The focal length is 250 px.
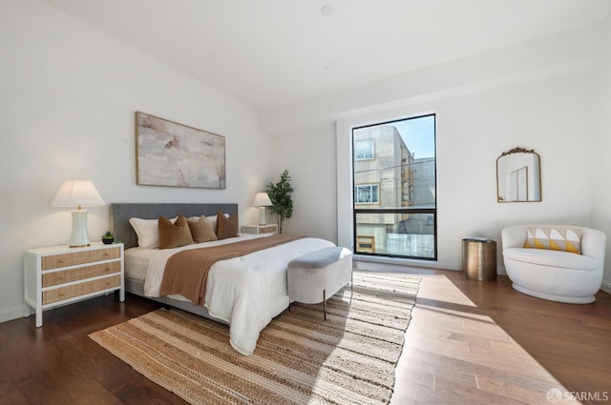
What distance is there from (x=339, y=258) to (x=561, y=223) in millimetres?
3244

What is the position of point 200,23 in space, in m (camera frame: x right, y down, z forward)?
(-1.21, -2.05, 2.82)

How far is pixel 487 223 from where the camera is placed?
377 cm

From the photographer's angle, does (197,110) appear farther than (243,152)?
No

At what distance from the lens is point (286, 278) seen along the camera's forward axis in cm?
229

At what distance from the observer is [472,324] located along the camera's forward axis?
218 centimetres

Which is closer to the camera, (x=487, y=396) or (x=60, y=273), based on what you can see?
(x=487, y=396)

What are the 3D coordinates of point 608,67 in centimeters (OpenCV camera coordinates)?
(353, -158, 287)

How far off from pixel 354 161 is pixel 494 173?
7.48 feet

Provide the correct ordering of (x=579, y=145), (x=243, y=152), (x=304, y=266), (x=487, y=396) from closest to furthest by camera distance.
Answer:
(x=487, y=396) < (x=304, y=266) < (x=579, y=145) < (x=243, y=152)

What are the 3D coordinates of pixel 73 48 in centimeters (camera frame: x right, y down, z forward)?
(-258, -172, 274)

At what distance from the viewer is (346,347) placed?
1854mm

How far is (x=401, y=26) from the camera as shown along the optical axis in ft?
9.47

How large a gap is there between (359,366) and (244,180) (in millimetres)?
4063

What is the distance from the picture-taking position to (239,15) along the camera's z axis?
8.91ft

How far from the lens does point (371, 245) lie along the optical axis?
191 inches

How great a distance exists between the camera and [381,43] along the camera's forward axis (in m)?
3.19

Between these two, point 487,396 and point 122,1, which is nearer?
point 487,396

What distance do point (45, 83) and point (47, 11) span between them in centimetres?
75

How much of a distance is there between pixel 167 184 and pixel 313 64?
9.15 ft

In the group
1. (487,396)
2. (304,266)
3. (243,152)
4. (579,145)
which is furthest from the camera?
(243,152)

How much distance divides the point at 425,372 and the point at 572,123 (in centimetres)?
392

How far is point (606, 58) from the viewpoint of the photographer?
113 inches
